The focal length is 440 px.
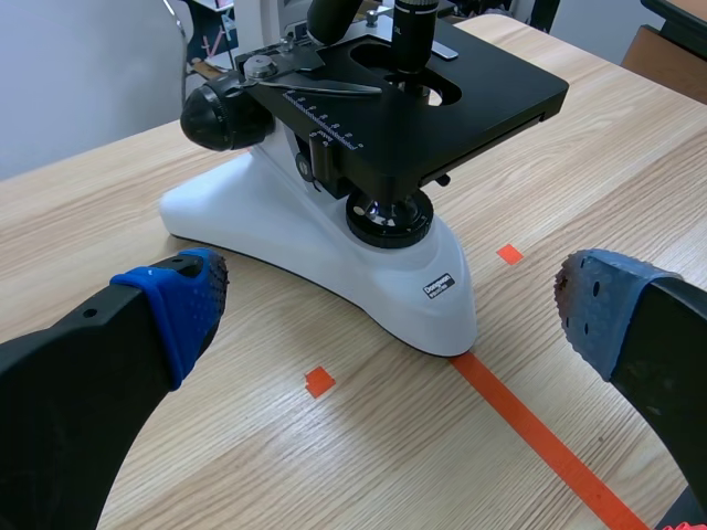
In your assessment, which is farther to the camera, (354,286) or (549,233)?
(549,233)

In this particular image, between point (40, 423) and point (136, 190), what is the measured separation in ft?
1.476

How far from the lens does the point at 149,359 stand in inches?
3.51

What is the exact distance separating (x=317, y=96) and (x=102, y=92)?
127.7 cm

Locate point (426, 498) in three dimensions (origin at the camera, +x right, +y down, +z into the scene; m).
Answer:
(0.044, 0.144, 0.275)

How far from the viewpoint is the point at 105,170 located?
1.570 ft

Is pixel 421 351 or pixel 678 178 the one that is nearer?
pixel 421 351

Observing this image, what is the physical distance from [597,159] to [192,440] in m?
0.506

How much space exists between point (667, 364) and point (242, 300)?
32.6 centimetres

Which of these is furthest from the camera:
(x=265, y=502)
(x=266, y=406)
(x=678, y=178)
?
(x=678, y=178)

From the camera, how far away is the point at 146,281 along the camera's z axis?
0.289 feet

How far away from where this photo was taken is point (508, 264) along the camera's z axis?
1.306ft

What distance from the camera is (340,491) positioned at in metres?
0.276

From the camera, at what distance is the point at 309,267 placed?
13.75 inches

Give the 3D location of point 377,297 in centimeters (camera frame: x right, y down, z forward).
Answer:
(1.4, 1.8, 31.6)

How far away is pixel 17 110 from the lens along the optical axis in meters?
1.043

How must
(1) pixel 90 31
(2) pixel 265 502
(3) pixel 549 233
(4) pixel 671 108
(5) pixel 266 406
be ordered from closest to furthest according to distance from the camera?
(2) pixel 265 502 < (5) pixel 266 406 < (3) pixel 549 233 < (4) pixel 671 108 < (1) pixel 90 31

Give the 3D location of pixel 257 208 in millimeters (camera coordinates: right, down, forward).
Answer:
(-82, -54, 360)

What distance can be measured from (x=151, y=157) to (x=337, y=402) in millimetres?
365

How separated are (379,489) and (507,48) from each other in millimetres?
679

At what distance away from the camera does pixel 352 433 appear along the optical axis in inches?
11.79

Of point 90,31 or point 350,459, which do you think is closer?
point 350,459

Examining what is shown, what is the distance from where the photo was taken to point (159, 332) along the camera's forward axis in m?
0.092
